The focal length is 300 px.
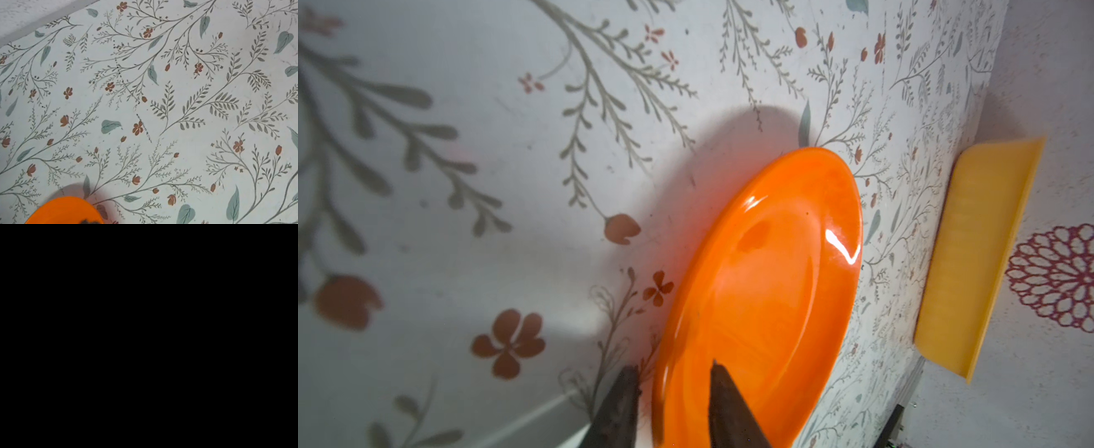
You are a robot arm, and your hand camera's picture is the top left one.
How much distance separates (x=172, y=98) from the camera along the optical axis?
407 mm

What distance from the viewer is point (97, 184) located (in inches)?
17.29

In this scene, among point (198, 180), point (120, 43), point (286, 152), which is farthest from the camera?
point (120, 43)

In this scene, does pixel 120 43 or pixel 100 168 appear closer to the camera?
pixel 100 168

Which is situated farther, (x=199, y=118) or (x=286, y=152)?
(x=199, y=118)

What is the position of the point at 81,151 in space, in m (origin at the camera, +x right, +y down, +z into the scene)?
(-0.083, 0.047, 0.469)

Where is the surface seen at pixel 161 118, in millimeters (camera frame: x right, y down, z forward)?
(19, 7, 409)

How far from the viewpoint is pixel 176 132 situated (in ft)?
1.28

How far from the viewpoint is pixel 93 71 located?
19.64 inches

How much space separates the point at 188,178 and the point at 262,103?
120 millimetres

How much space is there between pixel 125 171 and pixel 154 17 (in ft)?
0.68

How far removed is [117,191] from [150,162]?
52 millimetres

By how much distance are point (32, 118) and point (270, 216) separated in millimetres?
386

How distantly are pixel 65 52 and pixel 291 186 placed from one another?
15.87 inches

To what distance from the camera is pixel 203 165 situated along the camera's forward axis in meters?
0.36

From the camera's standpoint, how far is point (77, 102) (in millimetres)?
499

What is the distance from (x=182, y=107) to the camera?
0.39 meters

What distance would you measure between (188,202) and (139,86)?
16.5 centimetres

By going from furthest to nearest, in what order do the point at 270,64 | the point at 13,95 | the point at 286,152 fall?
the point at 13,95 → the point at 270,64 → the point at 286,152

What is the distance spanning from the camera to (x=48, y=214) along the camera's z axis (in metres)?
0.45

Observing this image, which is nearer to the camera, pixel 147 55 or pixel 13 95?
pixel 147 55

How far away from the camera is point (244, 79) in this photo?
353 mm

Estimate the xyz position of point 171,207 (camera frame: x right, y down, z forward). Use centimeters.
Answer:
(3.0, 10.3, 37.1)
